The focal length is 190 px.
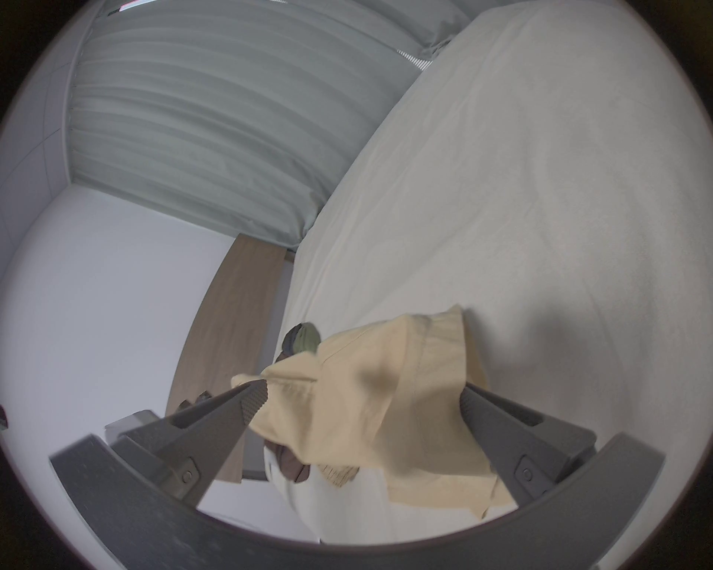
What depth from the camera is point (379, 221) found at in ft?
1.41

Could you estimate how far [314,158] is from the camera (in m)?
0.97

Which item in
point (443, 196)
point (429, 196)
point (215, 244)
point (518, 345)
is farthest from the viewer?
point (215, 244)

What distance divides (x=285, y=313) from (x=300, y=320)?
350mm

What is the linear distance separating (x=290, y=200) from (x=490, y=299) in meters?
1.28

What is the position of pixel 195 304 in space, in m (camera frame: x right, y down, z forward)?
(-0.956, 0.113, 0.938)

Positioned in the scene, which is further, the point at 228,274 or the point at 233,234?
the point at 233,234

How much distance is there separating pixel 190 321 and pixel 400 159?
1.26 m

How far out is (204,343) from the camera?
814 mm

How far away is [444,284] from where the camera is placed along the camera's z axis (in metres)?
0.22

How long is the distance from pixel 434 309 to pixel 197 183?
1532 millimetres

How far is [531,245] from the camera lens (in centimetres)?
13.9

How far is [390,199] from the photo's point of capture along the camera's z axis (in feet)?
1.37

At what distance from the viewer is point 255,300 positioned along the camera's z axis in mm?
1096

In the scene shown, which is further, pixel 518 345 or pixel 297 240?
pixel 297 240

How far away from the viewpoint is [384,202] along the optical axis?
435mm

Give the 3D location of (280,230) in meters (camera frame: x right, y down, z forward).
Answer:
(-0.554, -0.405, 1.332)

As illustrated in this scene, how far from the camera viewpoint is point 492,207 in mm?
185

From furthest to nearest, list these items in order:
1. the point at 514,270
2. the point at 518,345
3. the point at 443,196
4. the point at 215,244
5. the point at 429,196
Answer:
the point at 215,244 > the point at 429,196 > the point at 443,196 > the point at 514,270 > the point at 518,345

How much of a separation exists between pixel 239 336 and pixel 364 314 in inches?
34.94

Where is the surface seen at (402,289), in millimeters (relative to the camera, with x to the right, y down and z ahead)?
(71, 5, 289)

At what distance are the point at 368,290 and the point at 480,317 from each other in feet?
0.75

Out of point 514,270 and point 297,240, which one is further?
point 297,240
